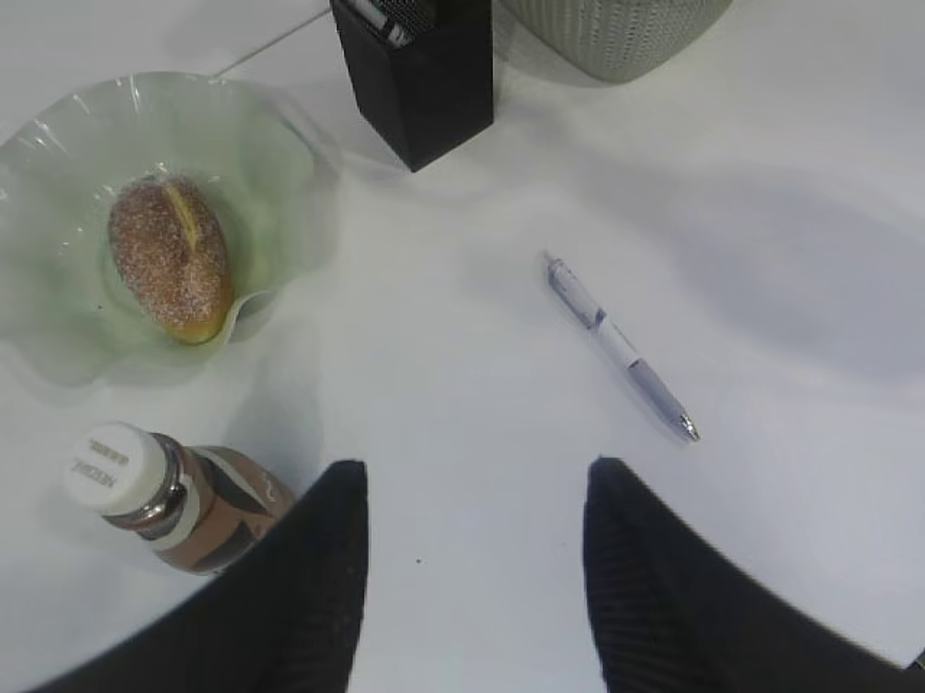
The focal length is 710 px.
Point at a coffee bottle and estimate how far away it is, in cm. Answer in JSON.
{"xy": [200, 504], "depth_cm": 29.4}
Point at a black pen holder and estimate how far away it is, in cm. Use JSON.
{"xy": [425, 93], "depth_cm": 44.5}
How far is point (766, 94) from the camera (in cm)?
51.2
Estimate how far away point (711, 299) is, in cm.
44.7
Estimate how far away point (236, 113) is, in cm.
47.0
